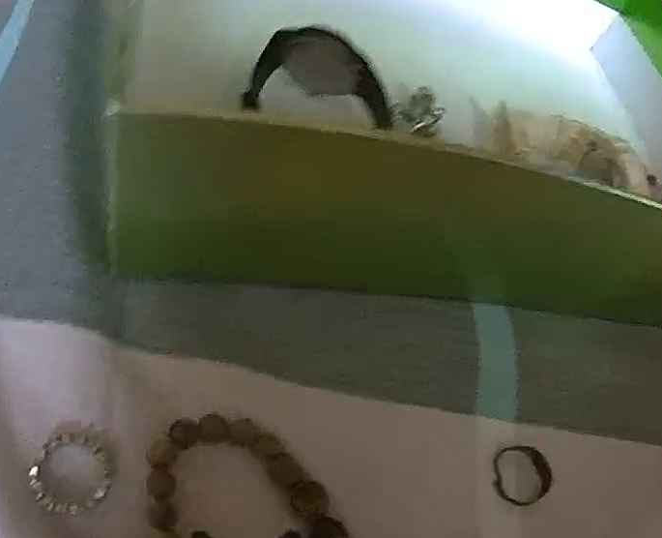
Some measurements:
Does the point at (123, 463) appear deeper in the image than the point at (458, 116)?
Nope

Does the point at (337, 27) appear deeper in the image than the point at (202, 198)?
Yep

Does the point at (450, 240) appear deeper in the image than the point at (74, 37)?
Nope

